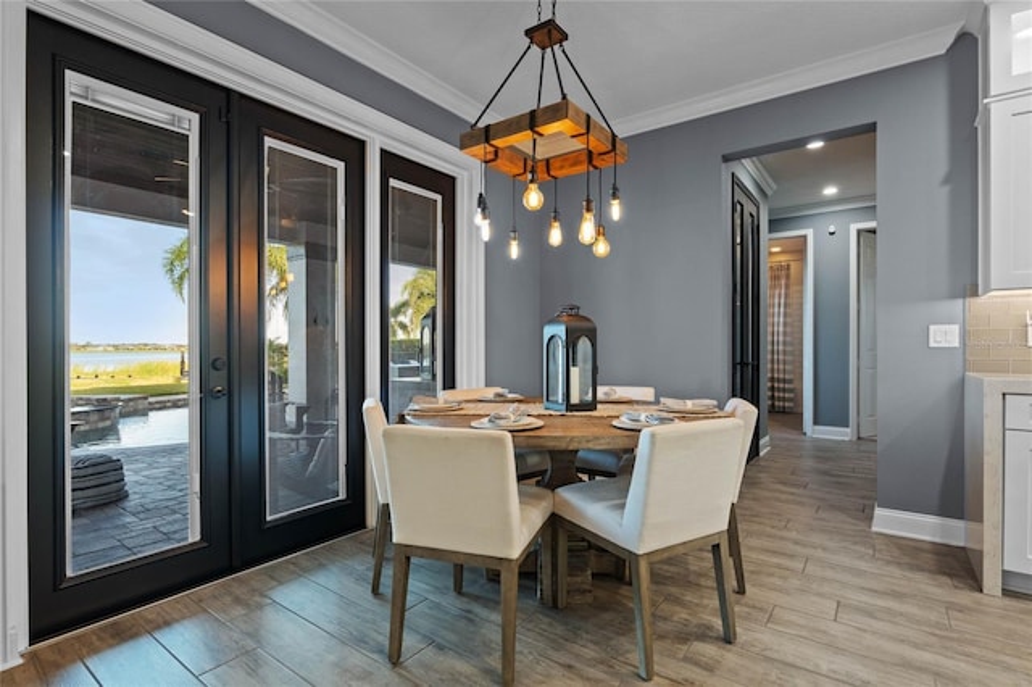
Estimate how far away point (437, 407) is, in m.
2.49
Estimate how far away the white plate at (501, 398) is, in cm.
289.8
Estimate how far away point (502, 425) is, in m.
1.98
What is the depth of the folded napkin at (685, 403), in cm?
247.3
